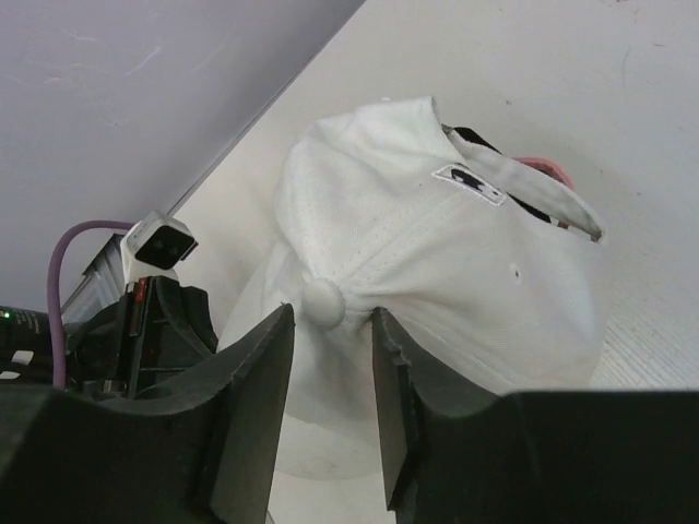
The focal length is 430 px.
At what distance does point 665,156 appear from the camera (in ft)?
1.24

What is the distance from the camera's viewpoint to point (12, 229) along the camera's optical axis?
59.2 cm

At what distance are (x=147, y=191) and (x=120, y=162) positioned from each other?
0.07 m

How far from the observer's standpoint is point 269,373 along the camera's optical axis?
11.1cm

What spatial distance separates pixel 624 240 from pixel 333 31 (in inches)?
19.70

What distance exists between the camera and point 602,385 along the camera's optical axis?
1.196ft

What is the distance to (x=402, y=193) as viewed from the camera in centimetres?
16.7

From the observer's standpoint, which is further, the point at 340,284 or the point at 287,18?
the point at 287,18

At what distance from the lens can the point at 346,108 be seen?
0.56 m

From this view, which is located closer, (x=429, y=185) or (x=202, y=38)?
(x=429, y=185)

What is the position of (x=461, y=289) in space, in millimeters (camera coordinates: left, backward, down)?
(-42, -163, 8)

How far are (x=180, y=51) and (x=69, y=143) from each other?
188 mm

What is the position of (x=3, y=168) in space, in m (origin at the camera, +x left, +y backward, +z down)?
(0.431, -0.527, -0.125)

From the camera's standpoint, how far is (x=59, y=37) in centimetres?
46.1

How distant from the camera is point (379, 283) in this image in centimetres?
15.2

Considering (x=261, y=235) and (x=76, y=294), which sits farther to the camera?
(x=76, y=294)

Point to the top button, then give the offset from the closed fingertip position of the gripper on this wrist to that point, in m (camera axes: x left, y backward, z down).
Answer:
(324, 305), offset (0.003, -0.004, -0.003)

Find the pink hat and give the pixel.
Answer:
[543, 168]

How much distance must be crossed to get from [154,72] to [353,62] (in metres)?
0.26
